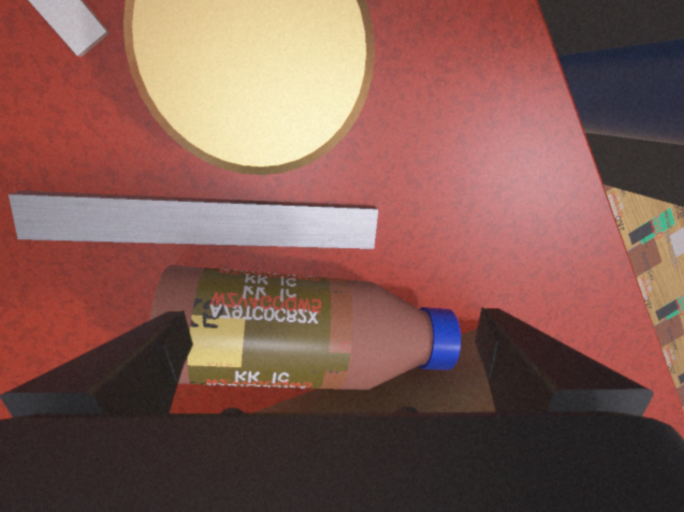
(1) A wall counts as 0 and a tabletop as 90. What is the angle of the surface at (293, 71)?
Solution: 90 degrees
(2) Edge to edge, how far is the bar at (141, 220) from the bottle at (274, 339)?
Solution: 1.0 cm
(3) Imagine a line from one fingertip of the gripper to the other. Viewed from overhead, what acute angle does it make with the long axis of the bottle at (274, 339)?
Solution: 10 degrees
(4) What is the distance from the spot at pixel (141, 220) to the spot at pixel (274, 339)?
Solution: 8.0 cm
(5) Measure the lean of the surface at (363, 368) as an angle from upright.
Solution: 86 degrees
